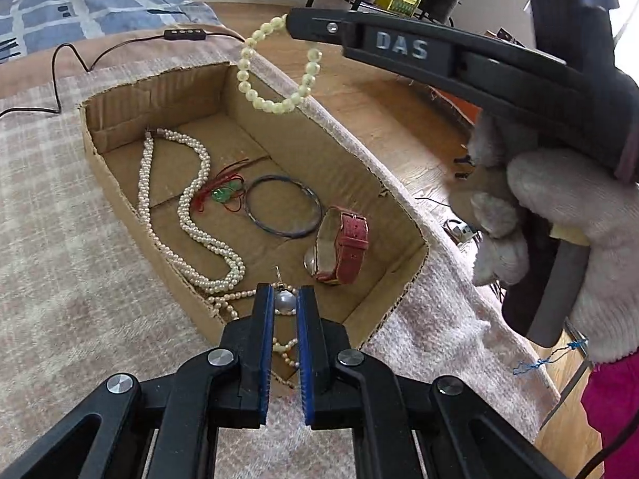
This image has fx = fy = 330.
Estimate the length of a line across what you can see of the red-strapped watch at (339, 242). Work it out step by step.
Physical size: about 5.6 cm
Edge pixels: (326, 283), (350, 211)
Size in pixels = sqrt((350 - 326)^2 + (283 - 211)^2) = 76 px
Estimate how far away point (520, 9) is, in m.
1.89
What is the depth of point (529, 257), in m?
0.11
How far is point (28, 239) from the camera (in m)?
0.19
